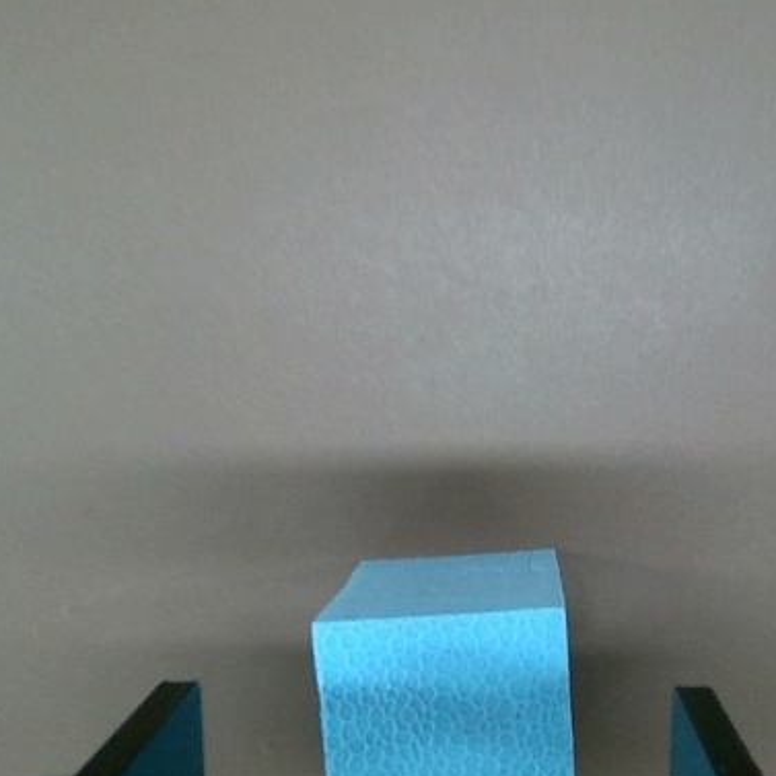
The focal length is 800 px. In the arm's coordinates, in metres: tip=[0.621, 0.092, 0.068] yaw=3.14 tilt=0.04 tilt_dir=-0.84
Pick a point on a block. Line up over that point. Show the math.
Block: at (445, 731)
Where the gripper would land: (449, 657)
Error right in the image ≈ -0.002 m
Error up in the image ≈ -0.018 m
Image right, in the arm's axes = (cos(yaw), sin(yaw)) = (cos(3.14), sin(3.14)) = (-1.000, 0.002)
Image up, in the arm's axes = (-sin(yaw), cos(yaw)) = (-0.002, -1.000)
Move = error right · image right + error up · image up = -0.002 · (-1.000, 0.002) + (-0.018) · (-0.002, -1.000) = (0.002, 0.018) m
Target = tip + move = (0.621, 0.092) + (0.002, 0.018) = (0.623, 0.110) m
Length of the move = √(0.002² + 0.018²) = 0.018 m
Lined up to begin with (within 0.02 m)? 0.018 < 0.02, so yes
